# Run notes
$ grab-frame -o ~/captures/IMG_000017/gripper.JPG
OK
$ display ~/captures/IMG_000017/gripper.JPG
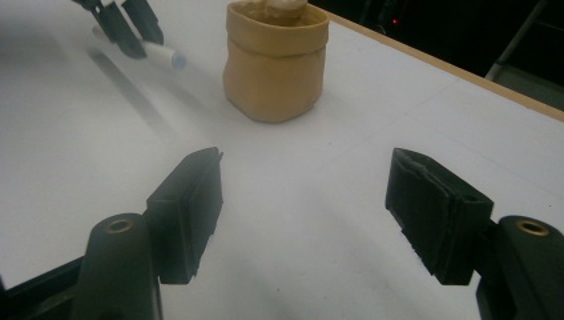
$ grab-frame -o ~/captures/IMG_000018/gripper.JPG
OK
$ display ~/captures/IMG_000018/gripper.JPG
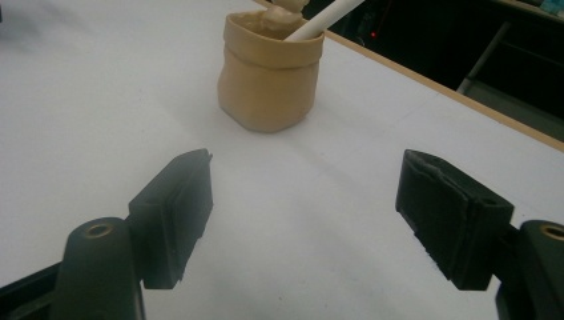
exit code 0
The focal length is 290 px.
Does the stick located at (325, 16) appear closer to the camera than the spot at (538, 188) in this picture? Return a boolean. True
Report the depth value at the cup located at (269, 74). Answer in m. 0.206
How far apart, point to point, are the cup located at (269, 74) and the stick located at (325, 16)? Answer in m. 0.059
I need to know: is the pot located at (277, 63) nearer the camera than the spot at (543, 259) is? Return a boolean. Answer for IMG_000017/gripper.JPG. False
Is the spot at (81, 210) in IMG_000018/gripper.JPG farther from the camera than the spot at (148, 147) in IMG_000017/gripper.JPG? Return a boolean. False
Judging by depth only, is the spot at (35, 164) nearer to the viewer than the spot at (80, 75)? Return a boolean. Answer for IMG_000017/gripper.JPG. True
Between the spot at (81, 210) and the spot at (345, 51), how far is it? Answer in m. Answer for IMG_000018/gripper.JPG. 0.400
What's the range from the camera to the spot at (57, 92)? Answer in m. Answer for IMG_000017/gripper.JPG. 0.229
